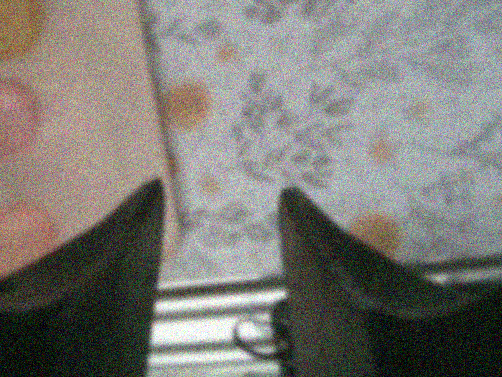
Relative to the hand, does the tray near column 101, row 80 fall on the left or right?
For the tray near column 101, row 80, it's left.
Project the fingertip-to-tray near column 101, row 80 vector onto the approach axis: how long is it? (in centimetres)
22.8 centimetres along the approach axis.
